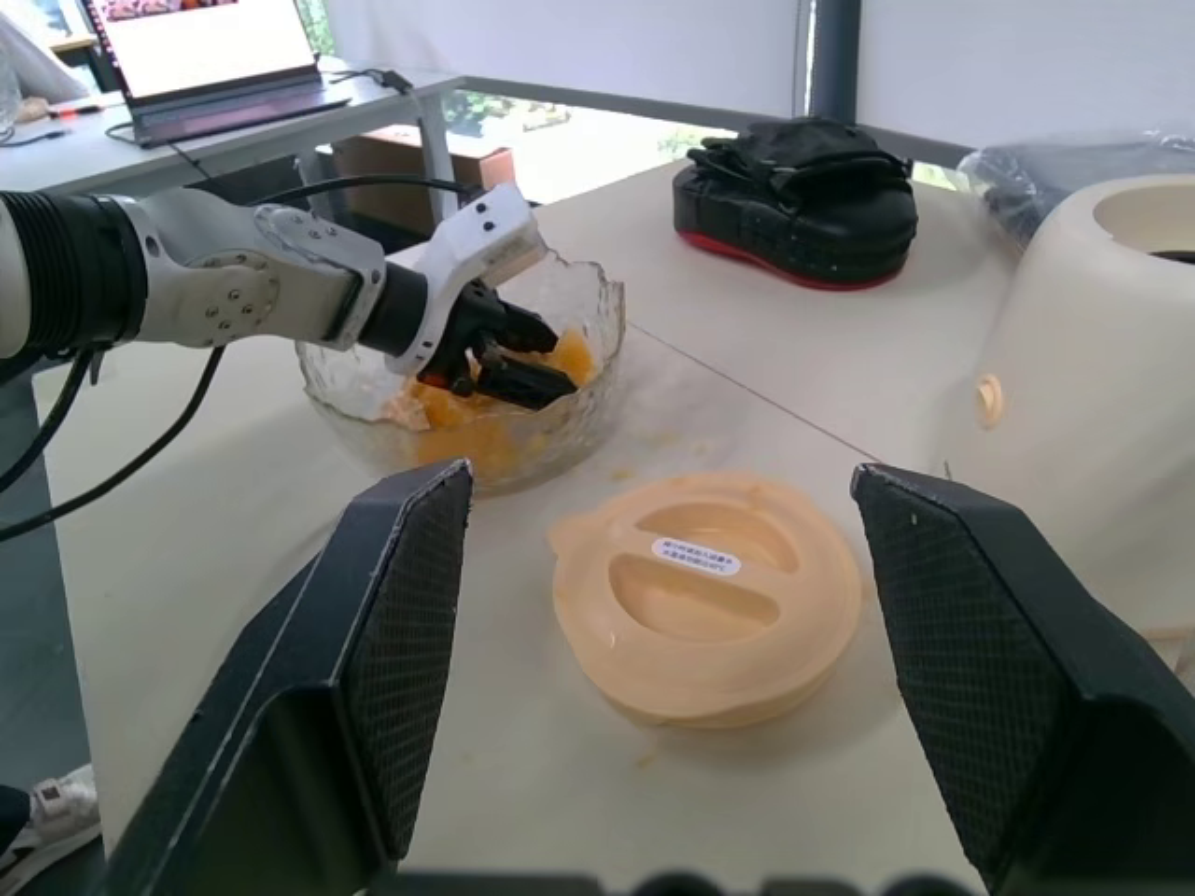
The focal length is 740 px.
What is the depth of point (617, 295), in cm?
43.3
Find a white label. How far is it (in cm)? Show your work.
Pixel: (691, 555)
Edges: (654, 545), (739, 569)
Apparent size = √((739 − 654)² + (569 − 545)²) = 88 px
Actual size ≈ 3.7 cm
Depth = focal length × actual size ÷ apparent size = 740 × 3.7 ÷ 88 = 31.1 cm
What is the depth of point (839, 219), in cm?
54.7
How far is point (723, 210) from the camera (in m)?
0.594
